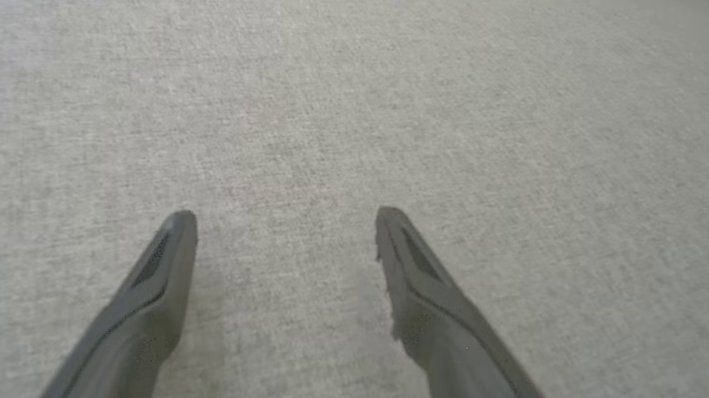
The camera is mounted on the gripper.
<question>Now find how far pixel (577, 175) is from pixel (326, 76). In centimetres, please. Answer in a sentence.</question>
<answer>It comes to 9.5 centimetres.</answer>
<question>Seen from the camera, which is farther off, pixel (491, 134) or pixel (352, 275)? Tell me briefly.</question>
<answer>Pixel (491, 134), by depth.</answer>
<question>For this image, determine the depth of pixel (398, 152). In centimetres, please. Answer in a sentence.</question>
<answer>I'd say 15.0 centimetres.</answer>
<question>Which of pixel (143, 313) and pixel (577, 175) is the camera farther from? Answer in a sentence.</question>
<answer>I'd go with pixel (577, 175).</answer>
